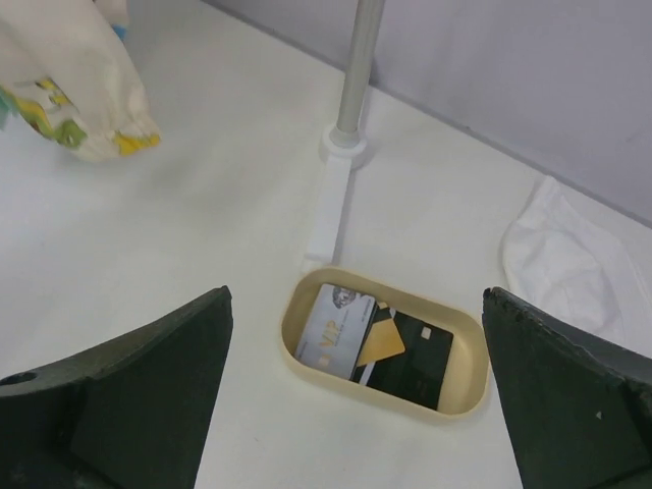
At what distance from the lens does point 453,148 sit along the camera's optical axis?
1.885 feet

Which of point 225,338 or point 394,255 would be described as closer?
point 225,338

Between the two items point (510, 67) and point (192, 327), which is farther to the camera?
point (510, 67)

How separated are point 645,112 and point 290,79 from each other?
44.0 centimetres

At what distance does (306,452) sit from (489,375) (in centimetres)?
17.6

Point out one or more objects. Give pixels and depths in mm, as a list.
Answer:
- credit cards (371, 341): 404 mm

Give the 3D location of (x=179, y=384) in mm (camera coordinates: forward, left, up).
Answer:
(109, 35, -34)

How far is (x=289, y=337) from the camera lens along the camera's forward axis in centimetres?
40.1

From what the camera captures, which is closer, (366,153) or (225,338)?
(225,338)

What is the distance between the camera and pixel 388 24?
57.3cm

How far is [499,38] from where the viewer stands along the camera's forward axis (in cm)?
50.9

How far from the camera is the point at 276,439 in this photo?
0.370 meters

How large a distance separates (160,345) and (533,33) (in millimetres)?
541

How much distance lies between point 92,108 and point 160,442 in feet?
0.972

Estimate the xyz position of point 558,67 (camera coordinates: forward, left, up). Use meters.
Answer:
(0.495, -0.274, 0.208)

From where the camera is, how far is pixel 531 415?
10.3cm

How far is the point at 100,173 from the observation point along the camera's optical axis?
1.603 feet

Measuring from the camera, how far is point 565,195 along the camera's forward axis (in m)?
0.554
